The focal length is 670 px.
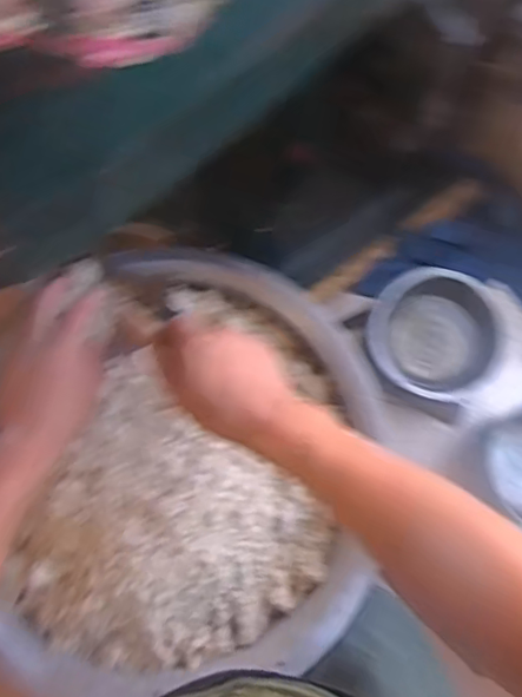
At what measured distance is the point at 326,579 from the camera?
0.684m

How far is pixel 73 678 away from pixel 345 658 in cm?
24.9

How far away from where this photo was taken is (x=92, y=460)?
2.216ft

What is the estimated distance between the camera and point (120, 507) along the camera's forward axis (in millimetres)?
656

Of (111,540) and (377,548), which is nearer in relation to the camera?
(377,548)

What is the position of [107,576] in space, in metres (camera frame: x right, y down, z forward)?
(-0.145, 0.214, 0.651)

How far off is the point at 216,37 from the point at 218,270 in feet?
1.361

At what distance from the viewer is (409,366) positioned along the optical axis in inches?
39.38

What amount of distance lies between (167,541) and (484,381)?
1.704ft

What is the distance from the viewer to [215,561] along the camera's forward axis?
67.4 cm

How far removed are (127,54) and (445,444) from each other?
2.462 feet

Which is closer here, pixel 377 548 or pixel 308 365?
pixel 377 548

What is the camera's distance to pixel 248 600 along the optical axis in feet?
2.290

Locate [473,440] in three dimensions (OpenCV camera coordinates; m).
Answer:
(0.294, 0.126, 0.962)

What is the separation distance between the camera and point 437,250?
1033 millimetres

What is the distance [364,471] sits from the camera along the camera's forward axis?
0.450 m

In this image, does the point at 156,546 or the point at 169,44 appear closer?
the point at 169,44

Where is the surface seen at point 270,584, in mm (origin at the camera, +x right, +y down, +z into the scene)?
(9, 236, 702)

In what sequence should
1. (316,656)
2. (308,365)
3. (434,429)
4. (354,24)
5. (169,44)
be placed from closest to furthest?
(169,44) < (354,24) < (316,656) < (308,365) < (434,429)

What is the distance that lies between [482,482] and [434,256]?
0.336 meters

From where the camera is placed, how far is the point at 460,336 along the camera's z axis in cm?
97.6

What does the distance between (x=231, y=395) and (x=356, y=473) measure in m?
0.101

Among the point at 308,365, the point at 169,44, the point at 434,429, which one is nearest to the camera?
the point at 169,44
